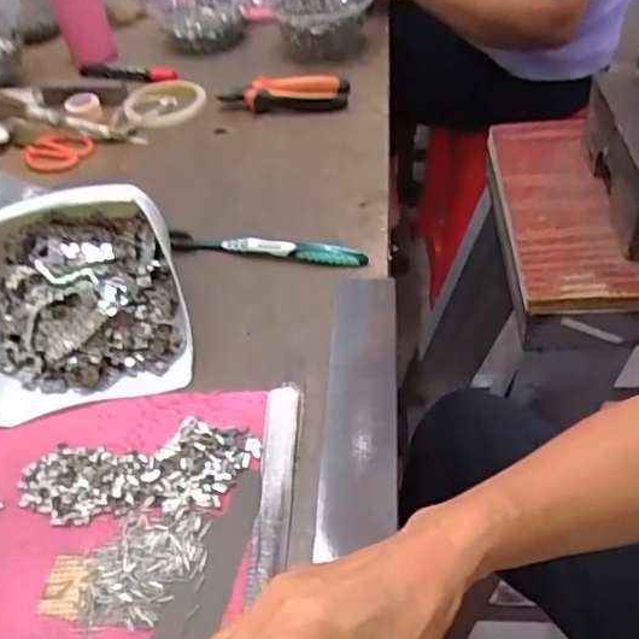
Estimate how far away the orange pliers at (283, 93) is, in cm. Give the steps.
Edges: (217, 95), (349, 93)
True size across the view ~ 15.7 cm
Apparent size = sqrt((349 - 217)**2 + (95 - 93)**2) = 132 px
Focal length ~ 680 px
Distance = focal length * true size / apparent size = 680 * 15.7 / 132 = 80.9 cm
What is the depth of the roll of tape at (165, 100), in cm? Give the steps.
Edges: (123, 112), (207, 96)
True size across the view ~ 10.5 cm
Apparent size = sqrt((207 - 123)**2 + (112 - 96)**2) = 86 px
Distance = focal length * true size / apparent size = 680 * 10.5 / 86 = 83.0 cm
